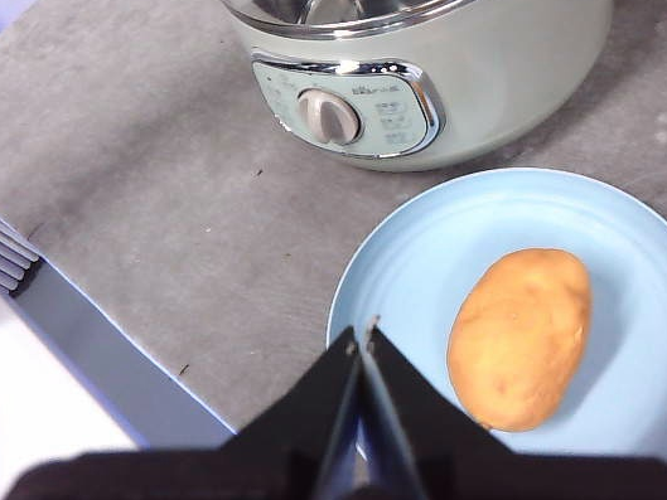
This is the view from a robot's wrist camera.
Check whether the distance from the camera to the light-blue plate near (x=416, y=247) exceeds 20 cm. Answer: Yes
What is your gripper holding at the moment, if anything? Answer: My gripper isn't holding anything.
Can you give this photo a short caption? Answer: Potato on a plate near a cooker
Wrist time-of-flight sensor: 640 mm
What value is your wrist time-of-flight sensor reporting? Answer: 640 mm
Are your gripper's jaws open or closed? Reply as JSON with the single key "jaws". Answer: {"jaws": "closed"}
